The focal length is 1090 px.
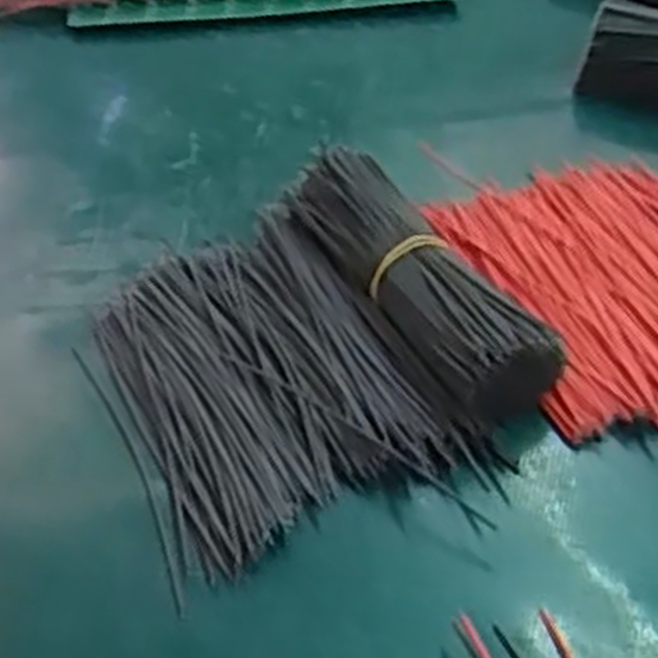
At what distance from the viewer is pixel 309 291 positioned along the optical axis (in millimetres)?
385

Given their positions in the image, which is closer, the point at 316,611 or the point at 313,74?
the point at 316,611

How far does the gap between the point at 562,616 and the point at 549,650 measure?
1.4 cm

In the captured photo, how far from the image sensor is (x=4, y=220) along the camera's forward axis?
426mm

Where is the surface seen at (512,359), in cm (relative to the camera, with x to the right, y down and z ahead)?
(5.6, 0.9, 33.3)

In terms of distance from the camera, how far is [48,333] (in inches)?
15.09

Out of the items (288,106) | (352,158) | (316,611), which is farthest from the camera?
(288,106)

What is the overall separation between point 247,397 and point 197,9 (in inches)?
10.57

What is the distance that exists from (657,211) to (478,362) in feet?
0.427

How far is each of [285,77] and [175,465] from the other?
23.6 centimetres

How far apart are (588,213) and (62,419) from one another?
0.210m

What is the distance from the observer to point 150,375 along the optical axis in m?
0.364

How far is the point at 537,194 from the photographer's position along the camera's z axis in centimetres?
42.7

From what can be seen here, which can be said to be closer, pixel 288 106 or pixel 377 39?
pixel 288 106

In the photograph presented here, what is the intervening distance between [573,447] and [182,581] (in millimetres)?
131

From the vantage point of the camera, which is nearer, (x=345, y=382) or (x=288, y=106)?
(x=345, y=382)

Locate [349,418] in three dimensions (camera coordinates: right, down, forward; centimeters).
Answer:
(0.6, 2.8, 34.1)

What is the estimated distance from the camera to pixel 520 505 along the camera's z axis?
0.337 metres

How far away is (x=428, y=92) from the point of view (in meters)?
0.514

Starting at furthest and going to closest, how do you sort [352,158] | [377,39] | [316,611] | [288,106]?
[377,39]
[288,106]
[352,158]
[316,611]

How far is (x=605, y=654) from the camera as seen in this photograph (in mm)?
298

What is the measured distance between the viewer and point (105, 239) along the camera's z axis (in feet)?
1.377

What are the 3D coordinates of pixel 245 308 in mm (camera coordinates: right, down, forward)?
(-30, -7, 386)
